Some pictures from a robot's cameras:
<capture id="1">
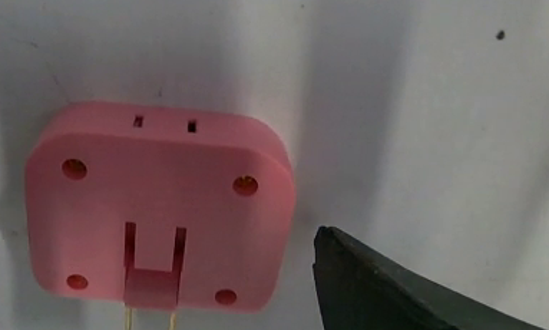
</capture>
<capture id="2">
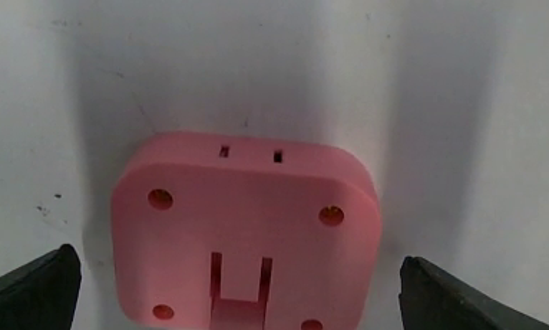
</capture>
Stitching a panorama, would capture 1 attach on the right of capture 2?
yes
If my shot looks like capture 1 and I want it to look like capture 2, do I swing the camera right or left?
left
